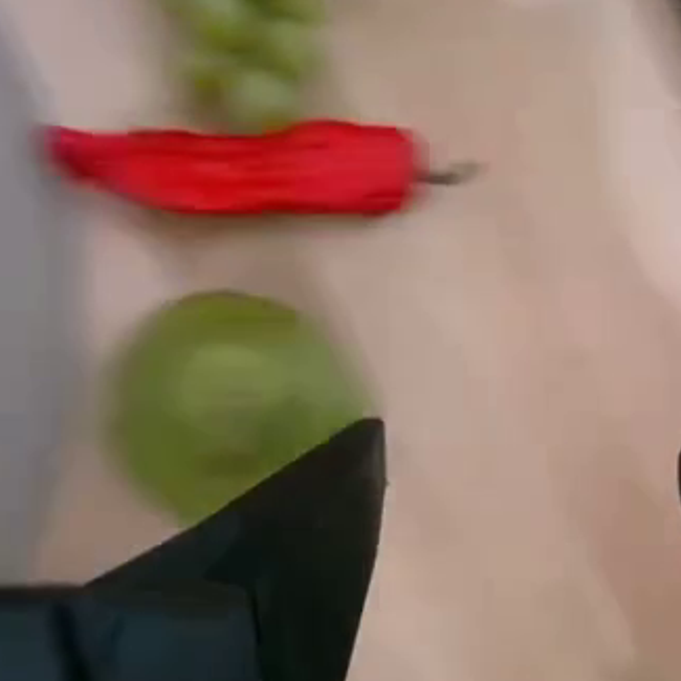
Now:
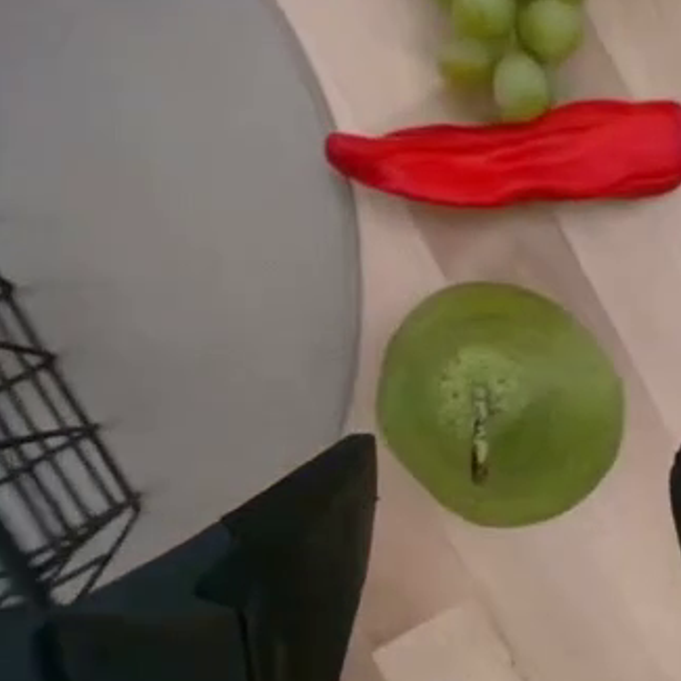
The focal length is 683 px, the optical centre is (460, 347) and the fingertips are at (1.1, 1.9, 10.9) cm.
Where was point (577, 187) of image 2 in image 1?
[316, 201]
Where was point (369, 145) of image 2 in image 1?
[99, 144]
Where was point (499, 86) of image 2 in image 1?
[239, 98]
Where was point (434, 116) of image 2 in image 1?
[171, 120]
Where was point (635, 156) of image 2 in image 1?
[371, 175]
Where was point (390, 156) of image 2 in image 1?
[123, 156]
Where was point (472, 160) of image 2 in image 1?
[210, 167]
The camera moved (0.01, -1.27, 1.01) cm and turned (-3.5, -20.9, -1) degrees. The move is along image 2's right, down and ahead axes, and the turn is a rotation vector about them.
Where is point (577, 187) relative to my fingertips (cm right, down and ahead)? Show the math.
Match in image 1: (316, 201)
Lens distortion: small
Without the rotation = (316, 201) rotated by (3.5, 20.9, 1) degrees = (571, 157)
Disparity in y = 157 - 187 = -30 px
Pixels from centre = 157 - 347 = -190 px
Depth = (focal length * move down - pixels from centre * move ahead) / disparity = (683 * (-1.27) - (-190) * 1.01) / (-30) = (-867.41 - (-191.9)) / (-30) = -675.51 / (-30) = 22.5 cm
Right of the camera = (x - centre x) * depth / focal length = (577 - 460) * 22.5 / 683 = 3.9 cm
Down from the camera = (y - centre y) * depth / focal length = (187 - 347) * 22.5 / 683 = -5.3 cm
From the fingertips = (right, down, depth) - fingertips = (3.9, -5.3, 22.5) - (1.1, 1.9, 10.9) = (2.8, -7.2, 11.6) cm
Between the fingers? no
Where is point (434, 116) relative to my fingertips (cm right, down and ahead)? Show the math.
Match in image 1: (171, 120)
Lens distortion: small
Without the rotation = (171, 120) rotated by (3.5, 20.9, 1) degrees = (437, 90)
Disparity in y = 90 - 116 = -26 px
Pixels from centre = 90 - 347 = -257 px
Depth = (focal length * move down - pixels from centre * move ahead) / disparity = (683 * (-1.27) - (-257) * 1.01) / (-26) = (-867.41 - (-259.57)) / (-26) = -607.84 / (-26) = 23.4 cm
Right of the camera = (x - centre x) * depth / focal length = (434 - 460) * 23.4 / 683 = -0.9 cm
Down from the camera = (y - centre y) * depth / focal length = (116 - 347) * 23.4 / 683 = -7.9 cm
From the fingertips = (right, down, depth) - fingertips = (-0.9, -7.9, 23.4) - (1.1, 1.9, 10.9) = (-2.0, -9.8, 12.5) cm
Between the fingers? no
